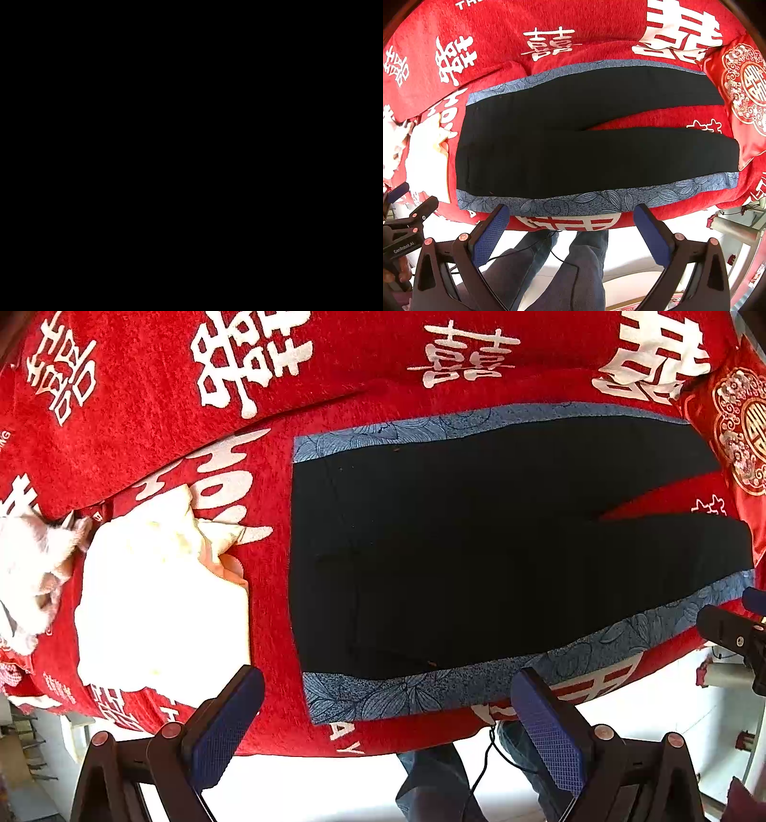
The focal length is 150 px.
Input: How distant is the spot at pixel column 481, row 65 from the spot at pixel column 588, row 183 (cm)?
Output: 50.5
Input: Give the depth of the spot at pixel column 445, row 175 relative to the camera. (in cm)
Output: 33.9
Input: Tell me the distance from the viewpoint to the spot at pixel column 650, row 190. (in cm)
Output: 26.5
Input: What distance separates the spot at pixel column 650, row 190 from the spot at pixel column 445, row 175 (cm)?
Output: 56.3
Input: how far the spot at pixel column 523, row 41 from the spot at pixel column 625, row 113
(in cm)
Output: 37.6
